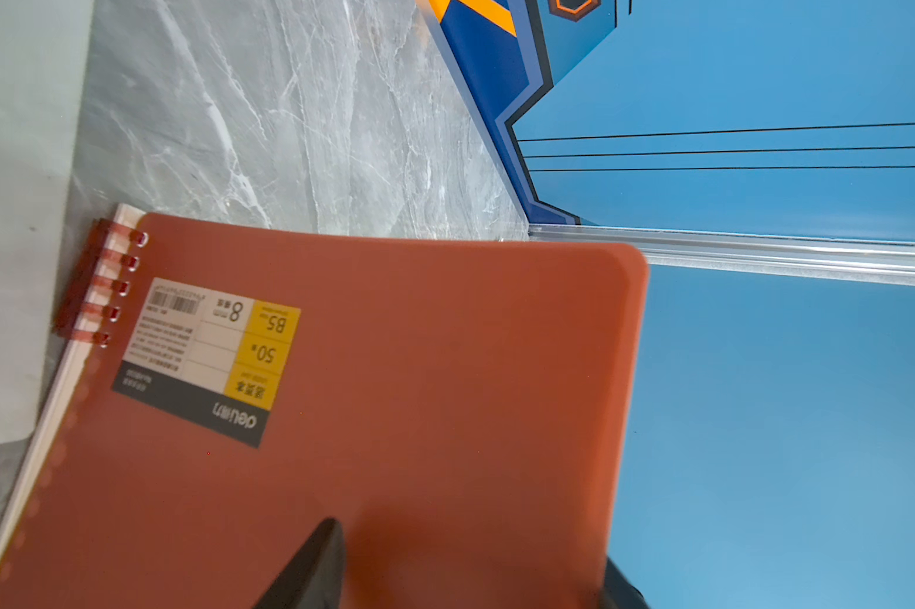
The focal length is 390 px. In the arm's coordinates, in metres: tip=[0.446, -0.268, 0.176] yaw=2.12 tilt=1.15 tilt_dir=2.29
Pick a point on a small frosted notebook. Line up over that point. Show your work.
Small frosted notebook: pixel (388, 385)
Where the gripper would land: (96, 402)
Error right in the image: about 0.006 m
Error up in the image: about 0.031 m
Image right, in the arm's axes = (cos(yaw), sin(yaw)) = (cos(2.12), sin(2.12)) = (-0.522, 0.853)
Image up, in the arm's axes = (-sin(yaw), cos(yaw)) = (-0.853, -0.522)
Move = error right * image right + error up * image up = 0.006 * (-0.522, 0.853) + 0.031 * (-0.853, -0.522) = (-0.030, -0.011) m
Target = tip + move = (0.446, -0.268) + (-0.030, -0.011) = (0.416, -0.279) m
Distance to move = sqrt((-0.030)^2 + (-0.011)^2) = 0.032 m
Already lined up (within 0.02 m)? 0.032 >= 0.02, so no
